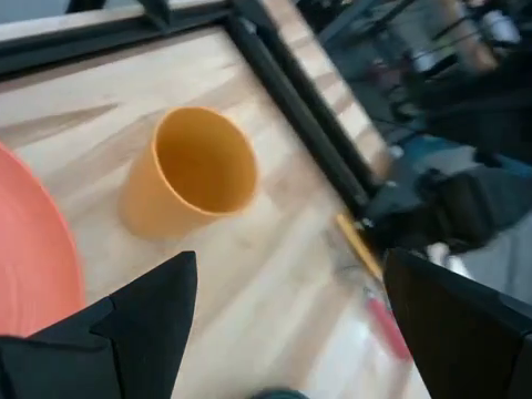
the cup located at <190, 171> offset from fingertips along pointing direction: 185 millimetres.
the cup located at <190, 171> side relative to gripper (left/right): Left.
